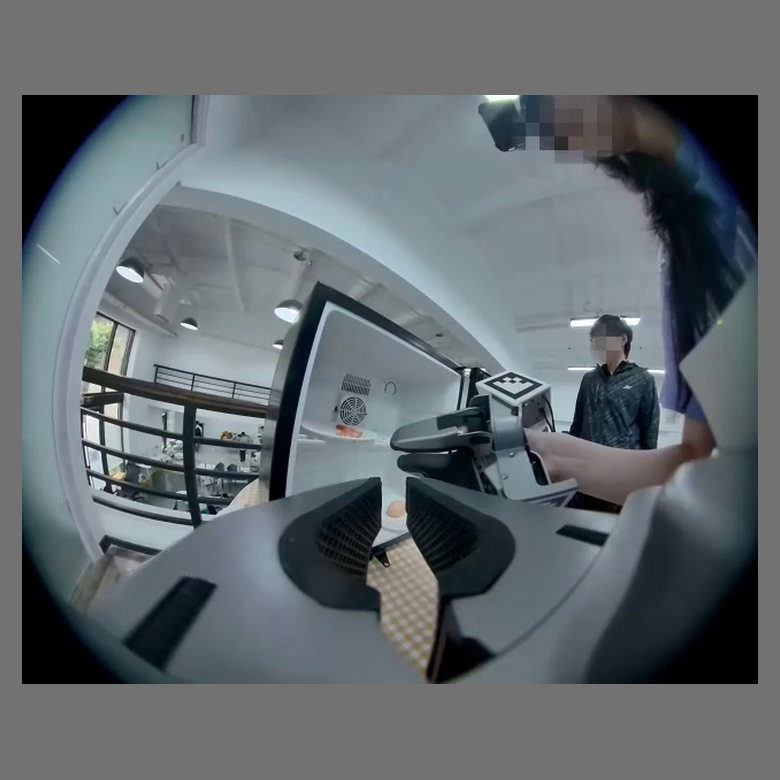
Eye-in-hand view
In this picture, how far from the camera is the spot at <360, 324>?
Around 0.26 meters

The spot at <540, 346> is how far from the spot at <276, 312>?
Around 5.95 meters

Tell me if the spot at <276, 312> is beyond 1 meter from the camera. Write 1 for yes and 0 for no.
1

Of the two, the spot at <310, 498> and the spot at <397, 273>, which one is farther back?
The spot at <397, 273>

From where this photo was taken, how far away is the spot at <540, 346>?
Around 3.76 meters

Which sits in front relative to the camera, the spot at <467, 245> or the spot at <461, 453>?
The spot at <461, 453>

